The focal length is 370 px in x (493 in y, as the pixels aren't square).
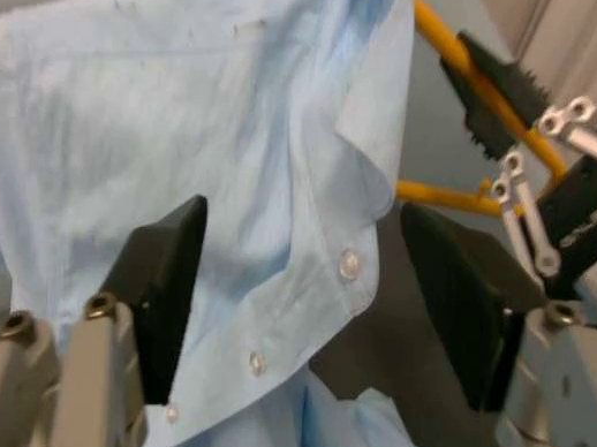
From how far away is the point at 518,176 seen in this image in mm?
219

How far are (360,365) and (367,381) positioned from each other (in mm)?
20

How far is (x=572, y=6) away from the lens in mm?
911

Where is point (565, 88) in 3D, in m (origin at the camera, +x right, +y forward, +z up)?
(0.643, 0.952, 0.245)

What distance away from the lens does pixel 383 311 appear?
609mm

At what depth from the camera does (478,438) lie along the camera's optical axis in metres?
0.515

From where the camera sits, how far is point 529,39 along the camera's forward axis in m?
1.021

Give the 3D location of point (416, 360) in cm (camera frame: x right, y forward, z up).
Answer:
(17.5, 57.1, -15.2)

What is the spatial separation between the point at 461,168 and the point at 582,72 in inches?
20.80

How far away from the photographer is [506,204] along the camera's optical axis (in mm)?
221

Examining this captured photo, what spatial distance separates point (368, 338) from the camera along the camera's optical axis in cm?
58.0

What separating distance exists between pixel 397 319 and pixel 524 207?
402mm

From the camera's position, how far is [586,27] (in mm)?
893

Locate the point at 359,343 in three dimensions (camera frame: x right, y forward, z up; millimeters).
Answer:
(90, 573, -136)

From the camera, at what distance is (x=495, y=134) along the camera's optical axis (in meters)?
0.231
